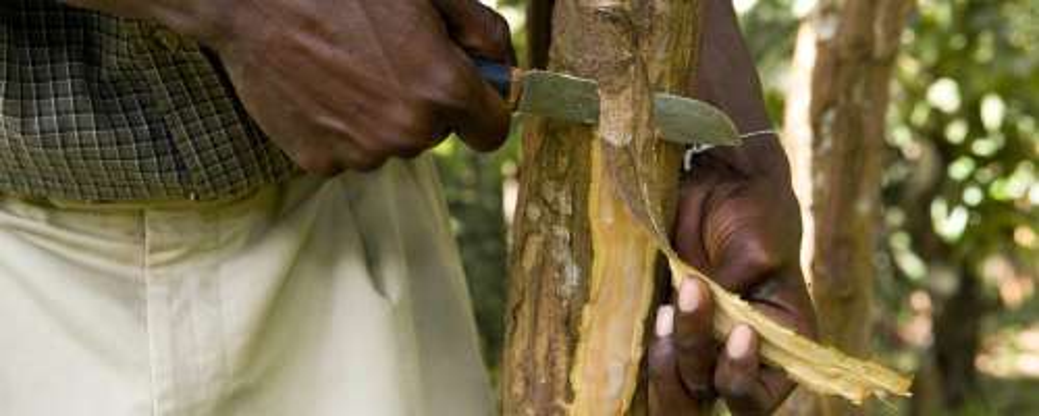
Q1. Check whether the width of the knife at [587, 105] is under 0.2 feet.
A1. Yes

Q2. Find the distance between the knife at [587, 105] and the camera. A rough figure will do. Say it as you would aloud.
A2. Six feet

